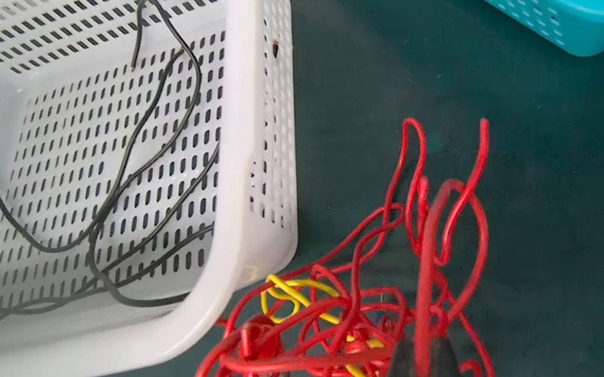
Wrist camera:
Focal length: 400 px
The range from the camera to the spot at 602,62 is 0.194 metres.
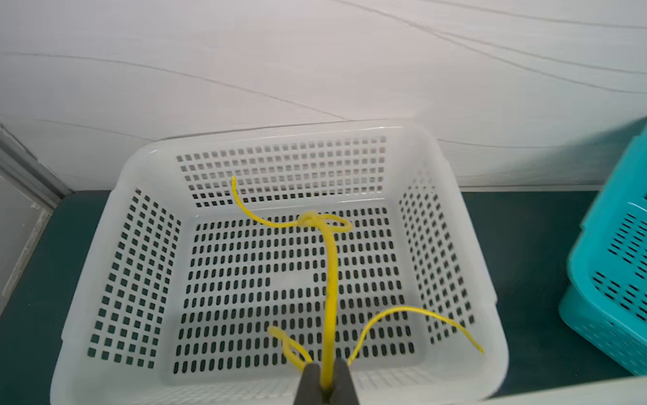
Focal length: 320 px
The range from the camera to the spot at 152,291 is 0.344 metres.
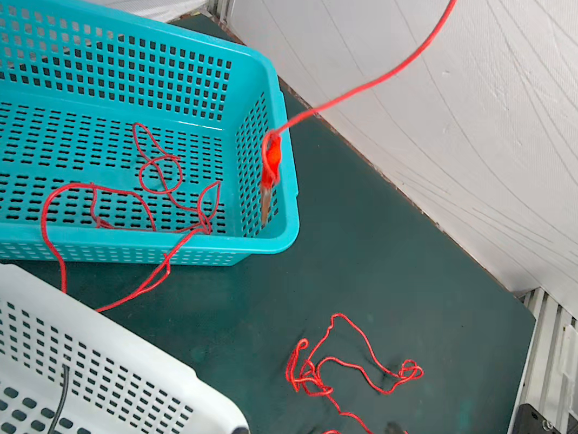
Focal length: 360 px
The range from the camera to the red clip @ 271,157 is 0.383 metres.
